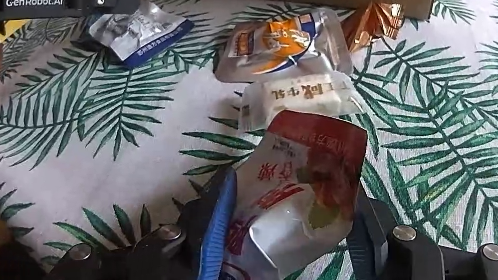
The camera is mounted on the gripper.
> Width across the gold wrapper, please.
0.023 metres
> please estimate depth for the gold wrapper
0.191 metres
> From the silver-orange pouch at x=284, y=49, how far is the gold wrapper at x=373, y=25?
0.060 metres
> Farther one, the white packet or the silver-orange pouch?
the silver-orange pouch
